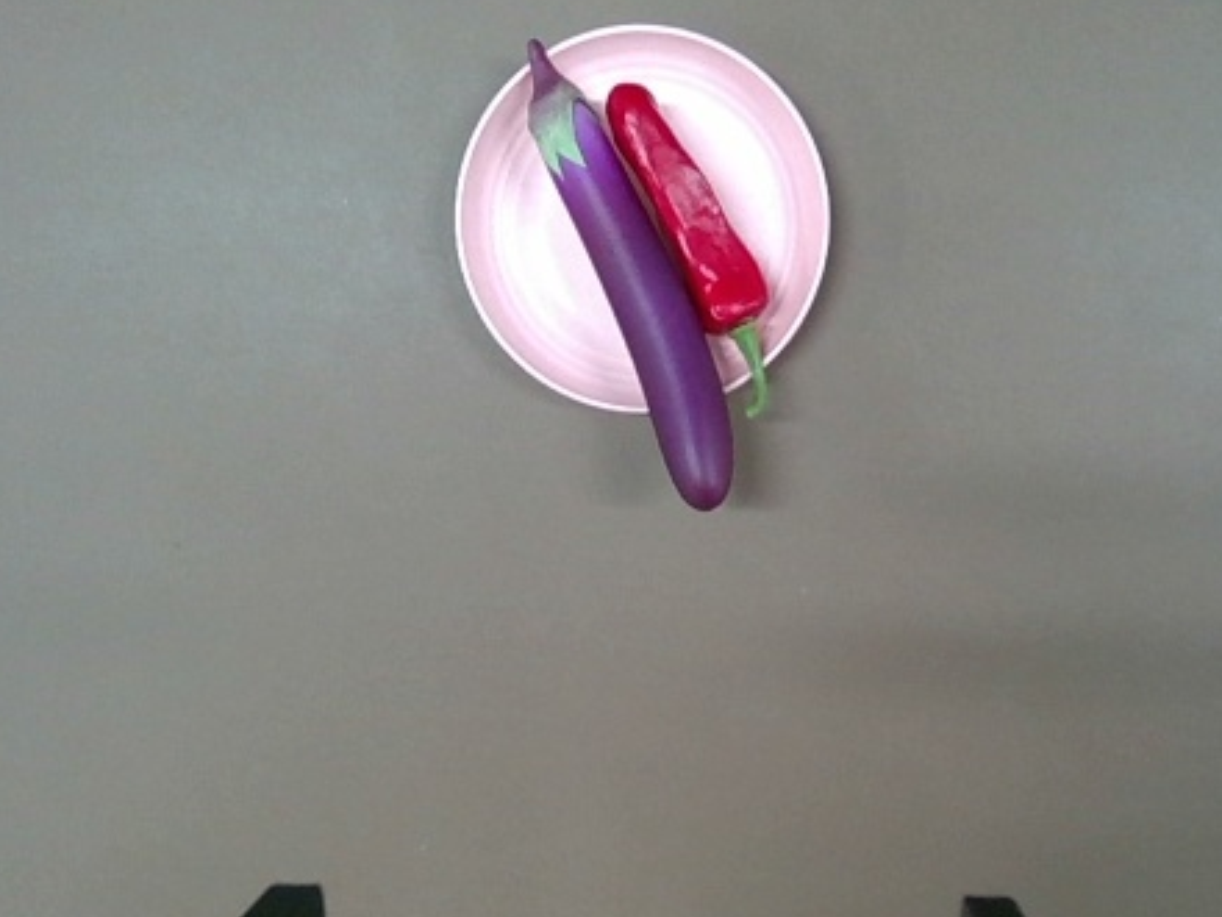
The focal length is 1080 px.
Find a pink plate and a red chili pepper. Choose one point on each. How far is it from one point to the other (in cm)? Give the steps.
Pink plate: pixel (540, 295), depth ≈ 59.5 cm
Red chili pepper: pixel (723, 276), depth ≈ 54.8 cm
Offset in the image plane ≈ 10.1 cm
Depth offset = 59.5 - 54.8 = 4.7 cm
Distance = √(offset in the image plane² + depth offset²) = √(10.1² + 4.7²) = 11.1 cm
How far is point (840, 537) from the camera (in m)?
0.623
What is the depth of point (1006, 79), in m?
0.574
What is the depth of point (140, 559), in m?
0.635
